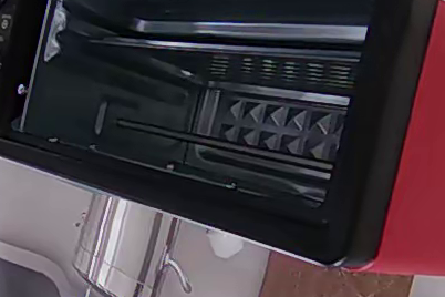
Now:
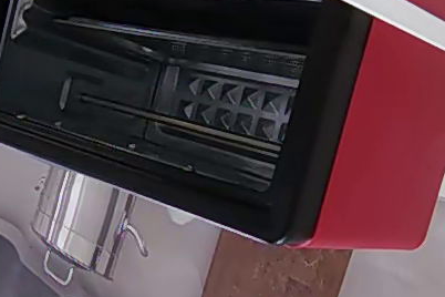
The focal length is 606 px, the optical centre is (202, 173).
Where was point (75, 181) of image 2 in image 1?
[115, 215]
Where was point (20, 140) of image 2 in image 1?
[52, 163]
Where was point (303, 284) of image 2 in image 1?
out of view
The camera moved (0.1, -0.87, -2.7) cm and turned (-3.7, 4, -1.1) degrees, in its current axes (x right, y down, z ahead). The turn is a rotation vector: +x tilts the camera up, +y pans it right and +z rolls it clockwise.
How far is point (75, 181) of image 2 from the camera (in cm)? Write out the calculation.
In image 1: (115, 215)
Lens distortion: small
With the camera's turn undone = (115, 215) rotated by (3.7, -4, 1.1) degrees = (71, 174)
Shift in y = 174 - 181 = -7 px, too small to triangulate
Depth: about 81.3 cm
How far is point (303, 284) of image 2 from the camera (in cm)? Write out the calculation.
In image 1: out of view, so can't triangulate
Depth: about 57.7 cm
